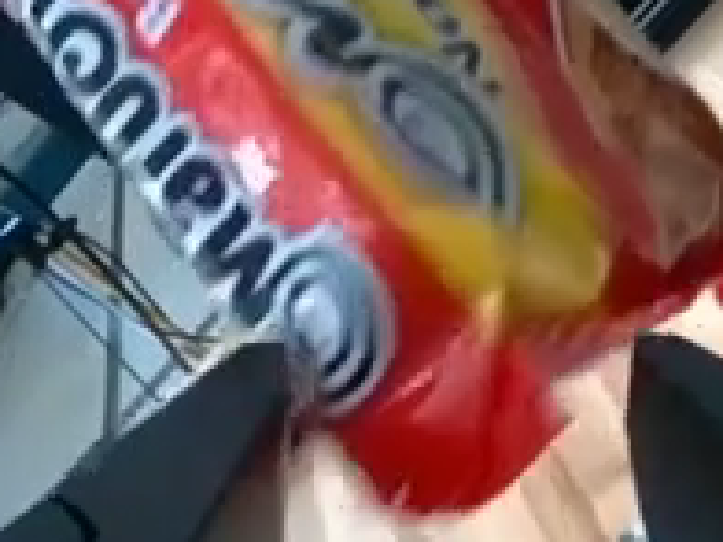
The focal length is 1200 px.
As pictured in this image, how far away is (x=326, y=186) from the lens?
10.4 cm

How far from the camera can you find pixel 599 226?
11.2 centimetres

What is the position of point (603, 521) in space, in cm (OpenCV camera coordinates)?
(9.7, 10.0, 49.2)

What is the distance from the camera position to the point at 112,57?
114 mm

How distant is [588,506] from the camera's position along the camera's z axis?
0.51 m

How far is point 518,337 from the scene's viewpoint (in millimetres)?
101

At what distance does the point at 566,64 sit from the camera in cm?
12.2

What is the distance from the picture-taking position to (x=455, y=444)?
101mm

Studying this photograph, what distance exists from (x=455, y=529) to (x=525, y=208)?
1.557ft

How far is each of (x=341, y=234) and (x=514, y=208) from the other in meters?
0.02

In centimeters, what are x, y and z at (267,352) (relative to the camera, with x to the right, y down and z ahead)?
(-0.8, 0.7, 10.2)

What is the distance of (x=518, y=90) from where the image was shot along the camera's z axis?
4.56 inches

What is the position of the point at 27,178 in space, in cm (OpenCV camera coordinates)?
(-33.0, -9.2, 117.4)

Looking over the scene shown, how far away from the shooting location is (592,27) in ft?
0.42

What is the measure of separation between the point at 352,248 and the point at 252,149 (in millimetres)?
14

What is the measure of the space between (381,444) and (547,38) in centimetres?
4.7
